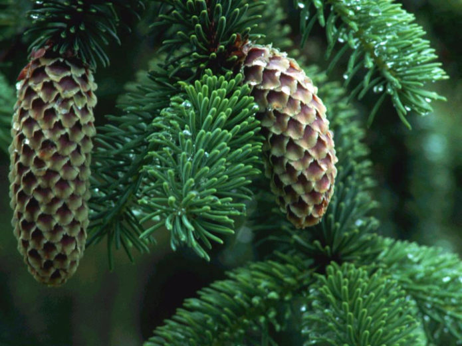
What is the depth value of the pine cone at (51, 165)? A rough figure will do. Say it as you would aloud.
three hundred thirty-one millimetres

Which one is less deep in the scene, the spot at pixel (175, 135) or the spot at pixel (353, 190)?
the spot at pixel (175, 135)

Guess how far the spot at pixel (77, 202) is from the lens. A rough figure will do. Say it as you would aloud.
three hundred thirty-seven millimetres

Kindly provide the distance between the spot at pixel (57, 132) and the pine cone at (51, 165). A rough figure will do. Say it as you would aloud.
thirteen millimetres

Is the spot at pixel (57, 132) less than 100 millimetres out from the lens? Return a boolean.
false

